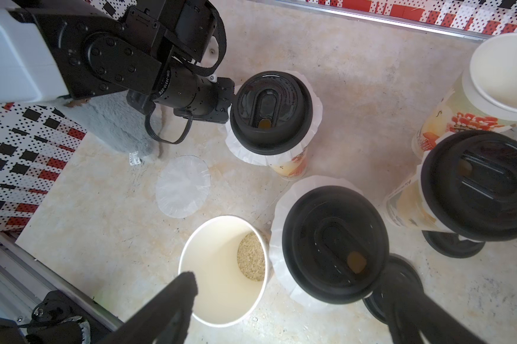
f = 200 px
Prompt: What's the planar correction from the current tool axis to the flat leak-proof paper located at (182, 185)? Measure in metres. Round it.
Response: Left: 0.21 metres, down: 0.11 metres.

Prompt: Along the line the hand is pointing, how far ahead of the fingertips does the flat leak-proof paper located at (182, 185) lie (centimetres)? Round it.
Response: 28 centimetres.

